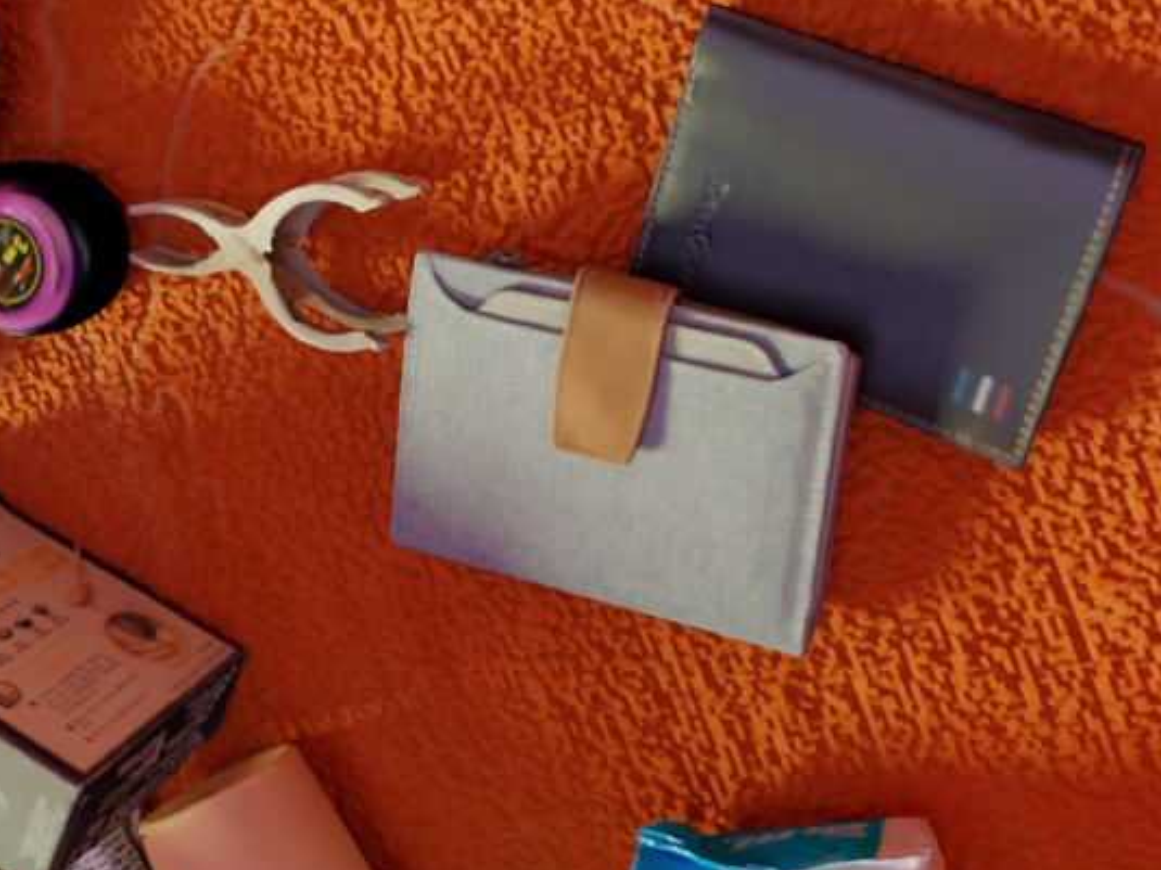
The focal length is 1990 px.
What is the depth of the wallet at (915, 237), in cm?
55.4
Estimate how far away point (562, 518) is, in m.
0.560
